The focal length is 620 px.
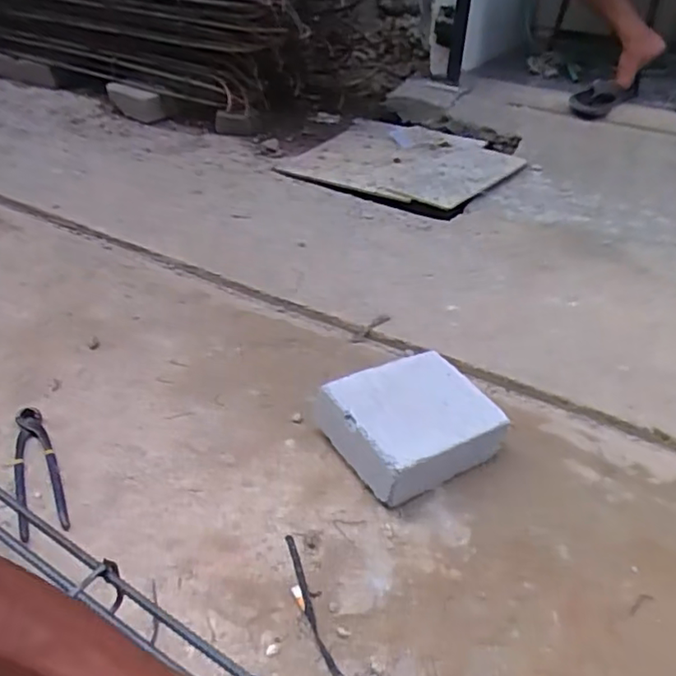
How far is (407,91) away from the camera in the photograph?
206.1 cm

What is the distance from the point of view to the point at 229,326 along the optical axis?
1.094 m

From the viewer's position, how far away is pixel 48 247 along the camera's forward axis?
1315 mm

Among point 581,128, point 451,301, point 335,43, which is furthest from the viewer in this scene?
point 335,43

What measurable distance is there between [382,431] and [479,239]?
28.19 inches

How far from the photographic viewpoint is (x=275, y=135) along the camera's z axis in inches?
74.05

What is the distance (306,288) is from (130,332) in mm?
338

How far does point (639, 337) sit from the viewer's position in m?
1.074

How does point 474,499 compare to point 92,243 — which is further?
point 92,243

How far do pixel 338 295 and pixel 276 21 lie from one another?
3.735ft

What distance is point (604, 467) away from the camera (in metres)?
0.841

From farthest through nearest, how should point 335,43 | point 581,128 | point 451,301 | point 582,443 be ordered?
point 335,43
point 581,128
point 451,301
point 582,443

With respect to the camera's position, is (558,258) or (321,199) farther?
(321,199)

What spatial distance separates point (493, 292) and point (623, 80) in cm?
104.6

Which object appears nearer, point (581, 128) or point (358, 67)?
point (581, 128)

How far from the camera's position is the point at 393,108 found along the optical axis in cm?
210.6

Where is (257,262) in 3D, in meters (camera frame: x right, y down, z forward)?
(-0.164, -0.154, 1.263)

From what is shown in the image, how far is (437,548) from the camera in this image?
0.735 metres

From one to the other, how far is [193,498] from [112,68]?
1946mm

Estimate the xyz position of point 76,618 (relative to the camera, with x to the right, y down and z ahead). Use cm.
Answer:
(-13.5, 14.5, 31.8)

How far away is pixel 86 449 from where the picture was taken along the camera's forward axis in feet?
2.746

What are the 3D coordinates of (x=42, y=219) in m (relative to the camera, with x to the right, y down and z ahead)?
(-0.704, -0.283, 1.468)

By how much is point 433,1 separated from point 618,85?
0.619 m
